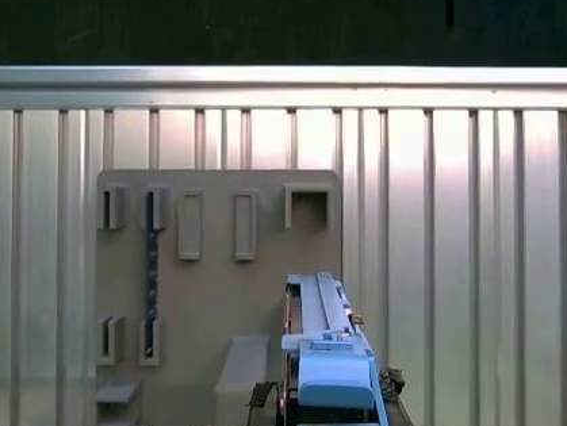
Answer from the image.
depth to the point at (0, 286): 46.4 centimeters
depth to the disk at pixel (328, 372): 13.3 centimeters
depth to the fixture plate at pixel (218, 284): 45.6 centimeters
